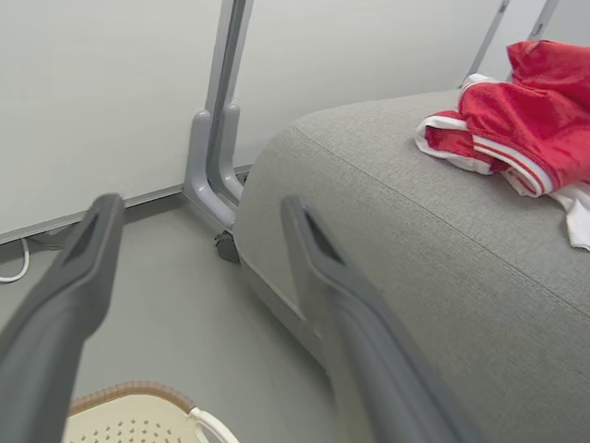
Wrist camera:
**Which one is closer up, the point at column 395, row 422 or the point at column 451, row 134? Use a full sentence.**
Of the point at column 395, row 422 and the point at column 451, row 134, the camera is closer to the point at column 395, row 422.

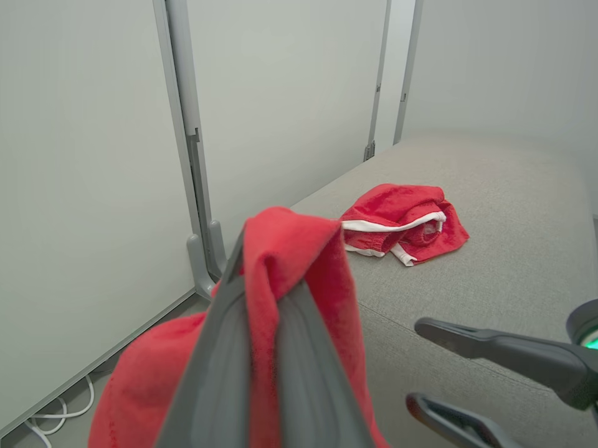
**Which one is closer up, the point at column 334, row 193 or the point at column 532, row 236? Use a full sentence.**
Of the point at column 334, row 193 and the point at column 532, row 236, the camera is closer to the point at column 532, row 236.

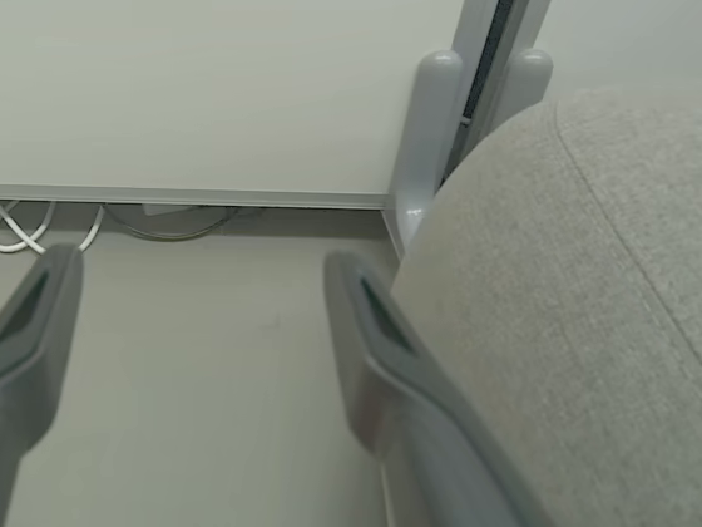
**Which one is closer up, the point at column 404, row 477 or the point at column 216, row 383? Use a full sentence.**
Of the point at column 404, row 477 and the point at column 216, row 383, the camera is closer to the point at column 404, row 477.

